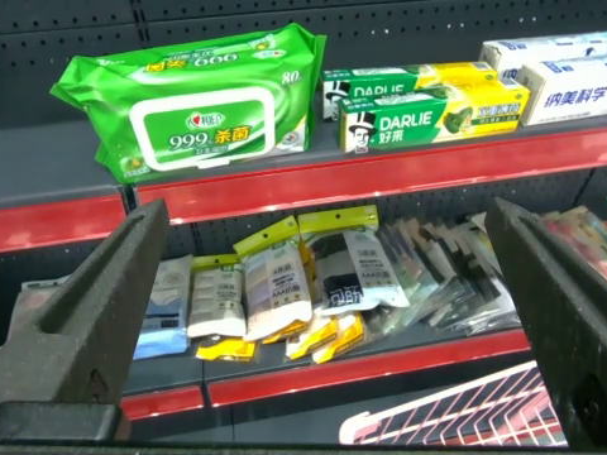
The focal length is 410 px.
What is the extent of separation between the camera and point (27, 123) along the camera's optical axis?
463mm

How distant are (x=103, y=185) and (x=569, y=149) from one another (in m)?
0.487

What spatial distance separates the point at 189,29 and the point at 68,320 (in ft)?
1.892

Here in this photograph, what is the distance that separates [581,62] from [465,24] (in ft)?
0.961

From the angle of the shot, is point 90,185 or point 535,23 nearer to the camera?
point 90,185

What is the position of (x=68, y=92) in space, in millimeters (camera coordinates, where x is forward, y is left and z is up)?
(319, 185, 106)

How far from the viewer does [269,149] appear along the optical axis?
15.63 inches

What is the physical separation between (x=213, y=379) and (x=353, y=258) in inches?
14.67

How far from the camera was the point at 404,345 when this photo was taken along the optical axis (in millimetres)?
952

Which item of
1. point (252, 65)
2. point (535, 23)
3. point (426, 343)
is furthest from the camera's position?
point (426, 343)

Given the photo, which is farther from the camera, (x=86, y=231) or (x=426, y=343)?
(x=426, y=343)

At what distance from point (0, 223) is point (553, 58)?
0.578 m

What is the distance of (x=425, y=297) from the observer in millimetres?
972

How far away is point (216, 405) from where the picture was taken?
82.1cm

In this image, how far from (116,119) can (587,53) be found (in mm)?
484

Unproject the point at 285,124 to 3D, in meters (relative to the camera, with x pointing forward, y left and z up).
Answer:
(0.381, 0.017, 0.095)

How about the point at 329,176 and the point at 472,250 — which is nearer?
the point at 329,176

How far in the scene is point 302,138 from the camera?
0.403 meters

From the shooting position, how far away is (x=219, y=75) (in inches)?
13.14

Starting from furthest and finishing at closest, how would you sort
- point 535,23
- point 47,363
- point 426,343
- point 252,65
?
point 426,343, point 535,23, point 252,65, point 47,363

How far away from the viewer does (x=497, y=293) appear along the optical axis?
1.084 meters

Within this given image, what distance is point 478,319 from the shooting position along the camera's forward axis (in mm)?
1051

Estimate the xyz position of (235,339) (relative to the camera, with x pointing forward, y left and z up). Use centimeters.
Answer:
(82.0, 13.5, -22.3)
